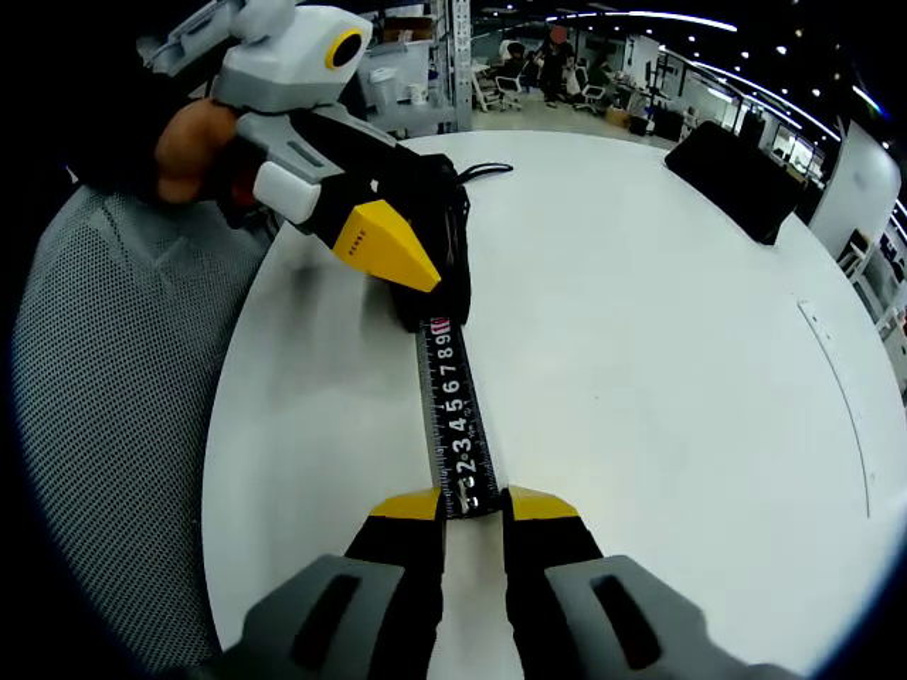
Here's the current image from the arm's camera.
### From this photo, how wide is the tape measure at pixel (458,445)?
1.0 inches.

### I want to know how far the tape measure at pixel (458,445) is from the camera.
4.9 inches.

